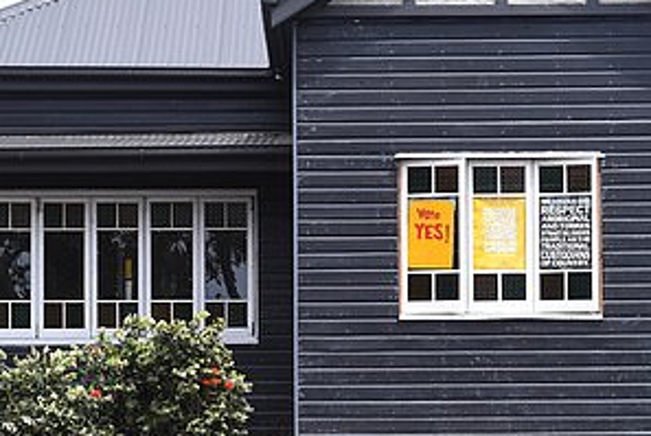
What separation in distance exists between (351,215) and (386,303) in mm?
864

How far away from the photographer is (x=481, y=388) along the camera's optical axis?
64.4 feet

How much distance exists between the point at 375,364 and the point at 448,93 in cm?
259

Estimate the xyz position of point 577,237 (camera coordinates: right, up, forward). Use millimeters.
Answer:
(2303, -180, 19685)

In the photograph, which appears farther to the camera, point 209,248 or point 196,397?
point 209,248

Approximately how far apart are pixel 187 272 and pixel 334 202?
2.67 metres

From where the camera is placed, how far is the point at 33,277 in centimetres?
2176

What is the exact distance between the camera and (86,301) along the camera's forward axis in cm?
2167

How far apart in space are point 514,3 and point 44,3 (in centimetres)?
626

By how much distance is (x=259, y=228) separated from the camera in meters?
21.8

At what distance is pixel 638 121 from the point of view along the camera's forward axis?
19816 millimetres

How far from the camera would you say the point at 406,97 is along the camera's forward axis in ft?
65.2

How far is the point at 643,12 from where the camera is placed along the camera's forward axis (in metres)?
19.9

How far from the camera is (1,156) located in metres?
21.1

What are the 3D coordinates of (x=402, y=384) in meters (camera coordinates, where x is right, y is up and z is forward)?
(0.70, -1.52, 19.61)

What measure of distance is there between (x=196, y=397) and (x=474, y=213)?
3197 millimetres

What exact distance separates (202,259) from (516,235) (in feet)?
12.1

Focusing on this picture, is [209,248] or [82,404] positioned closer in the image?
[82,404]

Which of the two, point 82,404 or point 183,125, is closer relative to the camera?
point 82,404

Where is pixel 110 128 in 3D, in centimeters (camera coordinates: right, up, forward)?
(-222, 93, 2236)

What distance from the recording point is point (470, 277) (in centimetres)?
1964
